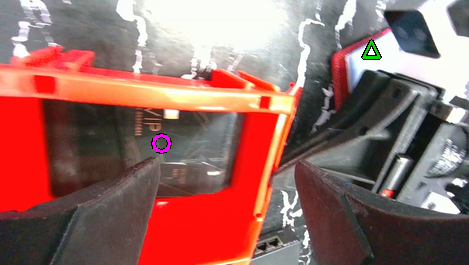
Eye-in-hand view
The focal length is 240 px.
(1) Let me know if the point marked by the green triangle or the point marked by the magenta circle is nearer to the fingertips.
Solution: the point marked by the magenta circle
